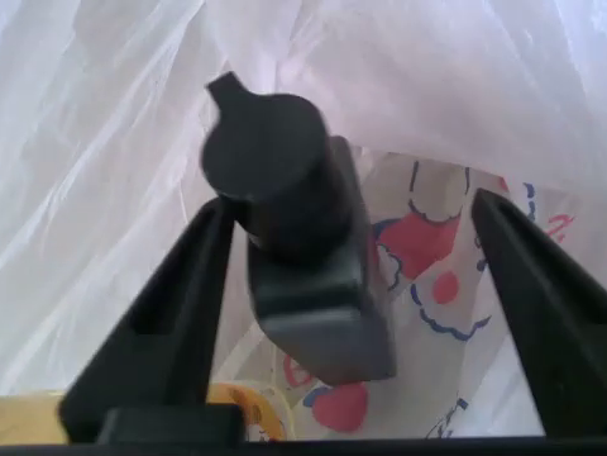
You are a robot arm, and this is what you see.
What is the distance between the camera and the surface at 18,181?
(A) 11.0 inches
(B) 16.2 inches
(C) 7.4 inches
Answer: (A)
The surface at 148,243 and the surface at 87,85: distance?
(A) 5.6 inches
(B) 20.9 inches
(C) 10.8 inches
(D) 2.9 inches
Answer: (A)
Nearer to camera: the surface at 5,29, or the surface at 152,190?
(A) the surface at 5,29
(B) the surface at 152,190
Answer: (B)
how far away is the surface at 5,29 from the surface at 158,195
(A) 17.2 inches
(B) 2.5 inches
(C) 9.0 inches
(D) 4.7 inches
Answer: (C)
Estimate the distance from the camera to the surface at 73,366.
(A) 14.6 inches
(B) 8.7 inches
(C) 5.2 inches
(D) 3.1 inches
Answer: (B)
